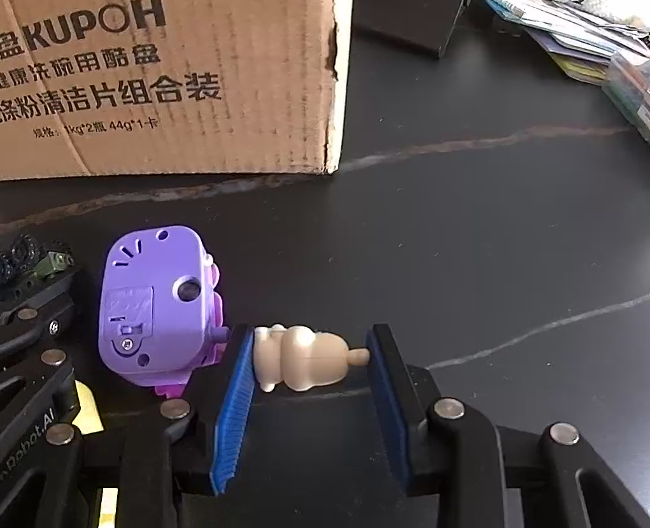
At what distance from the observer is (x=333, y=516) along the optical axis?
4.30 inches

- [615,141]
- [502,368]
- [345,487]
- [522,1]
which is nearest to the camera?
[345,487]

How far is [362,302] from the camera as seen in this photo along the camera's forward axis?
151mm

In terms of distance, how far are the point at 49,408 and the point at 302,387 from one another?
2.84 inches

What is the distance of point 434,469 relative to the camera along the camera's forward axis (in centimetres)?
6.6

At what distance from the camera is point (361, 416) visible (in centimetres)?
12.8

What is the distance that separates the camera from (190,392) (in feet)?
0.275

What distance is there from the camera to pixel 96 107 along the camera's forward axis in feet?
0.459

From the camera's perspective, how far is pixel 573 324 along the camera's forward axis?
146mm

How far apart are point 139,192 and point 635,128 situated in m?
0.358

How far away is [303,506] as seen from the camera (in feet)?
0.363

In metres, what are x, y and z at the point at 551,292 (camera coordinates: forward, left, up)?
(0.154, -0.101, -0.014)

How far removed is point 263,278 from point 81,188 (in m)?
0.118

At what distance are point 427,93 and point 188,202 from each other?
162 millimetres

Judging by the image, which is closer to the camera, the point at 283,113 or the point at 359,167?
the point at 283,113

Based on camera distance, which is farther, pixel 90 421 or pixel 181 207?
pixel 181 207

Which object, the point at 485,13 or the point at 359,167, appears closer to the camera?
the point at 359,167

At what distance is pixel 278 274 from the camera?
0.514 ft

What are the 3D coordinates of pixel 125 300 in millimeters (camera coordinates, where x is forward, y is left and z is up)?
(118, 66, -13)

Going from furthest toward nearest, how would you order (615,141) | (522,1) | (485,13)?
(485,13), (522,1), (615,141)

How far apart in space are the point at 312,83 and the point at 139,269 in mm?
93

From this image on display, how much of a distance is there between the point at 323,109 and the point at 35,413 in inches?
5.61

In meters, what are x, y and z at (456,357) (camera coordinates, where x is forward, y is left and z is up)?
(0.139, -0.049, -0.036)
